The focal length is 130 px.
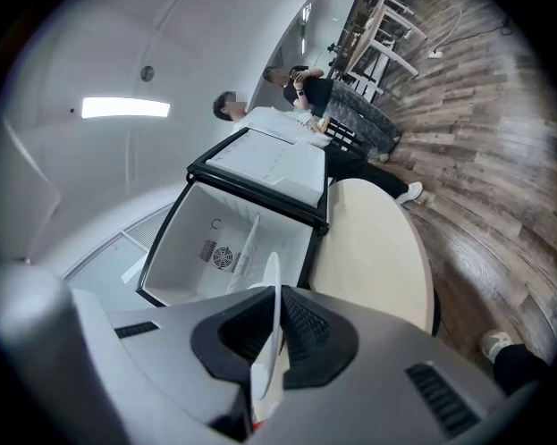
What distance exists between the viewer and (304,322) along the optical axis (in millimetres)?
74

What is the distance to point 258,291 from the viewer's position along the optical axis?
94 millimetres

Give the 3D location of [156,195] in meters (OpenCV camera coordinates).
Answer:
(-2.269, -0.508, 2.012)

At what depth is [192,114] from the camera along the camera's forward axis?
1.83 meters

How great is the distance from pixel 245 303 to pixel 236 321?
0.01 m

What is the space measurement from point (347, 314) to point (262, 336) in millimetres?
67

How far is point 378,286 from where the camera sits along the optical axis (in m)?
0.20

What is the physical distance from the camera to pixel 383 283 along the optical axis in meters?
0.19

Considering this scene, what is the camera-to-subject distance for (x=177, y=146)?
1922mm

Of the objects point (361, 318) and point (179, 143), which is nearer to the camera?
point (361, 318)

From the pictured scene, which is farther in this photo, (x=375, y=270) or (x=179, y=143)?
(x=179, y=143)

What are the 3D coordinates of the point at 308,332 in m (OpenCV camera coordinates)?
(0.018, 0.070, 0.071)

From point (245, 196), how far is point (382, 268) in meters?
0.39

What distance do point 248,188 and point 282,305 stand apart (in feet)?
1.14

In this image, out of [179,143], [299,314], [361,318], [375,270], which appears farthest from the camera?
[179,143]

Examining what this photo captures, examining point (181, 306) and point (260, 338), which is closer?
point (181, 306)

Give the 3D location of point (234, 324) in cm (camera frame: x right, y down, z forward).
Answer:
(-2.4, 5.5, 6.1)

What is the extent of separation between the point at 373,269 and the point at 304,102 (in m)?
1.54

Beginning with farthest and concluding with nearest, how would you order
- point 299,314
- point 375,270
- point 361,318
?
point 375,270 → point 299,314 → point 361,318

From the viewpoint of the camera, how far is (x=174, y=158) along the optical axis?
78.34 inches

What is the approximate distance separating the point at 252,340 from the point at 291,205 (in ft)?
1.13

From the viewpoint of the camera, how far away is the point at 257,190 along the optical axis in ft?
1.26

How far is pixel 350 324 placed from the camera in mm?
52
